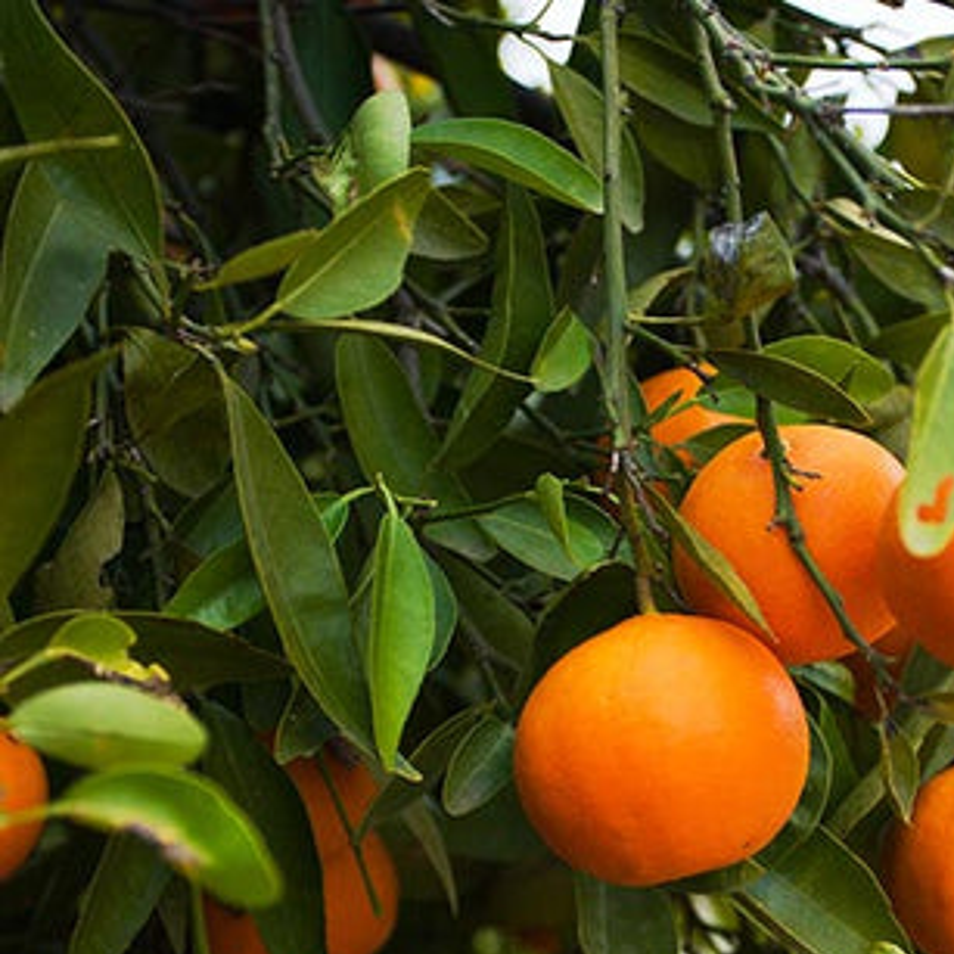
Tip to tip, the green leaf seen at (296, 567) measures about 9 centimetres.
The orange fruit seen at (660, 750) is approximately 6 centimetres in width.
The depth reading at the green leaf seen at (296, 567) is 68 centimetres.
